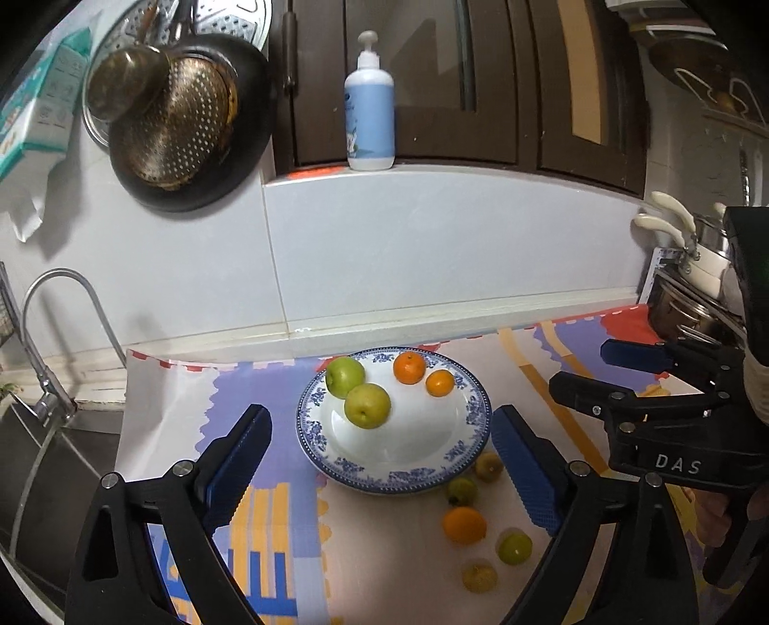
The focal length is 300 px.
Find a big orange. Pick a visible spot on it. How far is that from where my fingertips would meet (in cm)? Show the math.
Where the fingertips would meet: pixel (380, 403), depth: about 13.1 cm
Big orange: pixel (409, 368), depth: about 35.3 cm
Ahead = object depth - fingertip depth = 35.3 - 13.1 = 22.2 cm
Right of the fingertips: about 3.5 cm
Down from the fingertips: about 1.5 cm
Straight-line distance = sqrt(ahead^2 + right^2 + down^2) = sqrt(22.2^2 + 3.5^2 + 1.5^2) = 22.5 cm
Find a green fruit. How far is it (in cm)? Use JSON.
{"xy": [345, 374], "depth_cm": 32.7}
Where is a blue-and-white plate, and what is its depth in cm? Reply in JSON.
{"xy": [431, 439], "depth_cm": 29.2}
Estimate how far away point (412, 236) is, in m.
0.36
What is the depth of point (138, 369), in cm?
28.5
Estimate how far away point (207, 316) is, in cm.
36.6
